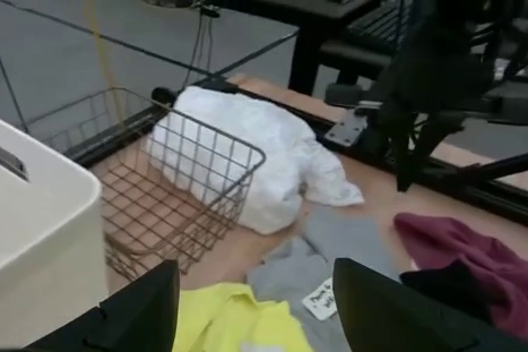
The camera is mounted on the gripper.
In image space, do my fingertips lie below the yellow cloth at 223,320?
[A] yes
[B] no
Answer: [B] no
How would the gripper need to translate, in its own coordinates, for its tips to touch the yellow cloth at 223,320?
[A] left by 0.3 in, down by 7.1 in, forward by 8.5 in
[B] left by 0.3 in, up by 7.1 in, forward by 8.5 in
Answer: [A] left by 0.3 in, down by 7.1 in, forward by 8.5 in
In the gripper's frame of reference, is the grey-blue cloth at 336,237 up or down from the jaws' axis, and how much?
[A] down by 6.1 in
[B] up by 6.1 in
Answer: [A] down by 6.1 in
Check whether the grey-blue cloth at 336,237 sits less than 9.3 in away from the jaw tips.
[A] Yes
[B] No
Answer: [B] No
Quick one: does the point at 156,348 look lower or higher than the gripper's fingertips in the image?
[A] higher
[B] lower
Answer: [B] lower
